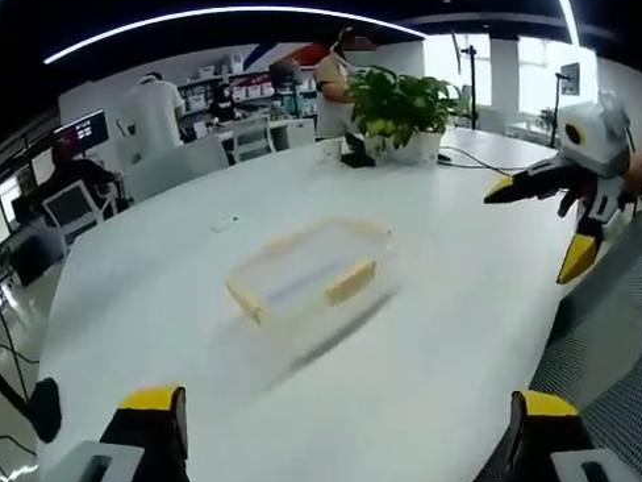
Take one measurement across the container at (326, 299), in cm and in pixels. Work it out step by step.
Real span: about 13.5 cm
Edges: (289, 235), (355, 325)
Span in pixels = sqrt((355 - 289)^2 + (325 - 235)^2) = 112 px
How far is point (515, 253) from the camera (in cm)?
39.8
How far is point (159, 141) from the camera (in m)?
1.821
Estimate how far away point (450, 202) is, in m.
0.579
